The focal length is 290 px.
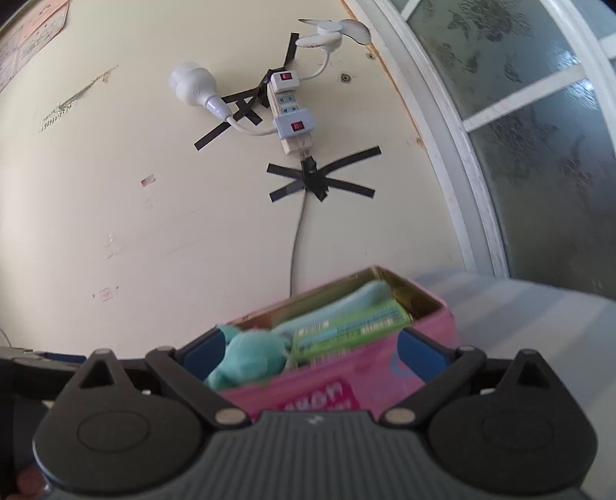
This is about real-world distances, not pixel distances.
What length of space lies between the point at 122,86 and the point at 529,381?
0.74m

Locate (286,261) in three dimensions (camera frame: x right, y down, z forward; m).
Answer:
(-0.051, -0.007, 0.501)

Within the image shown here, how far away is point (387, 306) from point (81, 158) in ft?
2.14

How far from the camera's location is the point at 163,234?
47.0cm

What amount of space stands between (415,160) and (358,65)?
0.24 m

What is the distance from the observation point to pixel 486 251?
502 millimetres

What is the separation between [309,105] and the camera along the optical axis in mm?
477

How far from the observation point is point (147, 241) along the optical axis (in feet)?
1.53

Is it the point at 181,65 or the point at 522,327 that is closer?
the point at 522,327

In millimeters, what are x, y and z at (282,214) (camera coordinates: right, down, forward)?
(-58, -89, 492)

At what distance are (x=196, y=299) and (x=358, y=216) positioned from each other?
1.090ft

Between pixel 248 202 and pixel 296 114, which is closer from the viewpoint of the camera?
pixel 296 114

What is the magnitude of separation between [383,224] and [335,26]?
0.36 metres

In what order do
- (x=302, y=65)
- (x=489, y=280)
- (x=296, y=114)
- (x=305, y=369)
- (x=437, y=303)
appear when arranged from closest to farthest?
(x=305, y=369), (x=437, y=303), (x=489, y=280), (x=296, y=114), (x=302, y=65)

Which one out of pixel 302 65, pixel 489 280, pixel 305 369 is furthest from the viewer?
pixel 302 65

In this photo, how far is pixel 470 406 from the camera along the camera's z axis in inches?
2.12

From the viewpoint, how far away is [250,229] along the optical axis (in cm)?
48.8

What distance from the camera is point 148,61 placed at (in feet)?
1.39

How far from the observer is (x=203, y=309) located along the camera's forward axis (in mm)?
492

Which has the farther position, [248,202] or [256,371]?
[248,202]

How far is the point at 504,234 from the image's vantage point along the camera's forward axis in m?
0.46

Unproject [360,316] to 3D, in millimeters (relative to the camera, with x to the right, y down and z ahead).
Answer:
(47, 53, 287)

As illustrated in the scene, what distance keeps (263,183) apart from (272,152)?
0.192 feet
